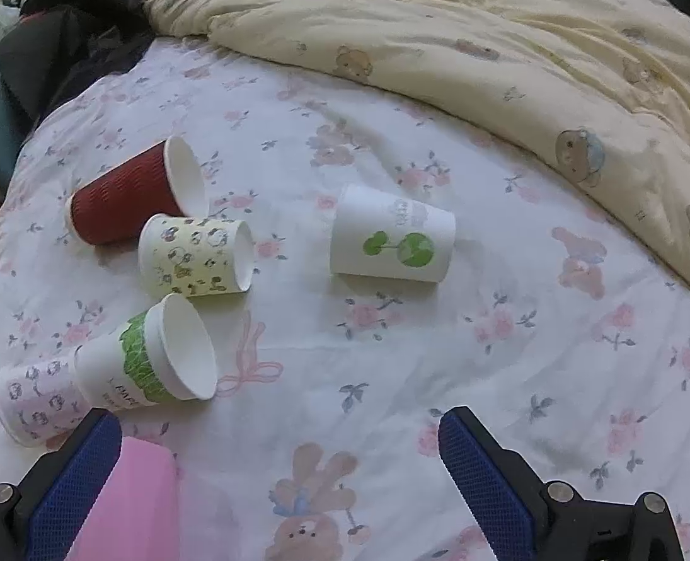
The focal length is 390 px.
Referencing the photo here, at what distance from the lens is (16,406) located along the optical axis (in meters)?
0.18

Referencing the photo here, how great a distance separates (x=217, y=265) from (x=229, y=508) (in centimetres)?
16.1

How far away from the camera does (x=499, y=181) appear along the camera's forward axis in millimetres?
328

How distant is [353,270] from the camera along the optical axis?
27.3 centimetres

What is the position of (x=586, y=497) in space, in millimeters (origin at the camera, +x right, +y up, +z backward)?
(158, -128, -179)

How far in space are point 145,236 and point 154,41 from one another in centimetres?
79.5

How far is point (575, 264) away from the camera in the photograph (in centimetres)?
27.1

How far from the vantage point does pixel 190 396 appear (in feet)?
0.70

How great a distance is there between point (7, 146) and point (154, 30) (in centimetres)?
54.9

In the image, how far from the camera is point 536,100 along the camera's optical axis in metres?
0.31

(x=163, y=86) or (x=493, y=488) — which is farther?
(x=163, y=86)

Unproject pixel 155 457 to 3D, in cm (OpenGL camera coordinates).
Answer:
(-11.0, -10.7, -19.5)

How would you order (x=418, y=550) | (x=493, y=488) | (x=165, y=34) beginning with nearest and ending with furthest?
(x=493, y=488) < (x=418, y=550) < (x=165, y=34)

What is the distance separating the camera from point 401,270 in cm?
26.6

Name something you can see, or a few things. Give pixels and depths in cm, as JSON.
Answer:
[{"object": "bed", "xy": [484, 386], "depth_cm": 23.5}, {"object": "pink cup", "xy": [127, 524], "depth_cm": 15.3}]

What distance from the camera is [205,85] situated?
1.678 feet

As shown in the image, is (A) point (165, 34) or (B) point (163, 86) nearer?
(B) point (163, 86)

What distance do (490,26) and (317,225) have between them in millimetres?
389
